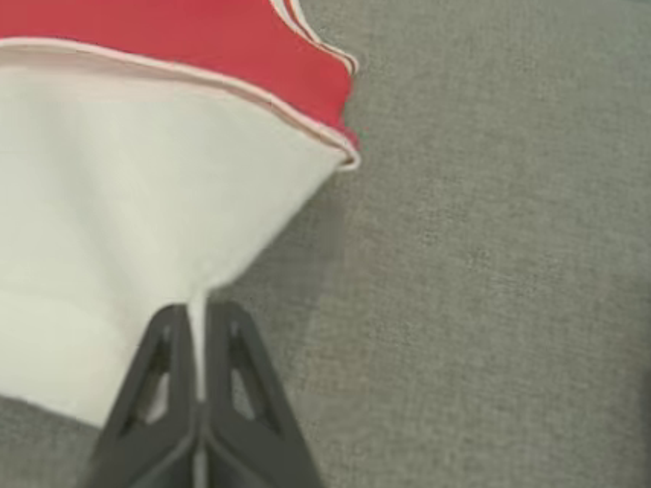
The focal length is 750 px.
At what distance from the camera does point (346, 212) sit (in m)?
0.257

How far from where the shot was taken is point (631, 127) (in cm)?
30.1

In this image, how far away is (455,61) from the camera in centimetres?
30.4

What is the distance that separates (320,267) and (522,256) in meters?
0.066

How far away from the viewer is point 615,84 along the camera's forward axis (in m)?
0.311

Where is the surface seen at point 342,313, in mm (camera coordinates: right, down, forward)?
(5, 22, 239)

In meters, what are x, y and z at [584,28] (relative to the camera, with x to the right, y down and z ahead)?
(0.101, -0.086, 0.326)

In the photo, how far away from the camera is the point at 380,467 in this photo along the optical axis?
21.9 cm

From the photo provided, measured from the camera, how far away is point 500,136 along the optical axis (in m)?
0.287

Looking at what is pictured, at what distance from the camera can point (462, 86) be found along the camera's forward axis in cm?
29.8

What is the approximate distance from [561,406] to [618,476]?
24mm

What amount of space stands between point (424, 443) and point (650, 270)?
0.100 meters

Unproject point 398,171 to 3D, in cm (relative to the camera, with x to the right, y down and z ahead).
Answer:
(2.4, -2.5, 27.0)

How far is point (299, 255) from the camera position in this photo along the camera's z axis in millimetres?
246

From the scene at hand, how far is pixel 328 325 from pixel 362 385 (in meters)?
0.021

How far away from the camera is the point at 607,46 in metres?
0.323
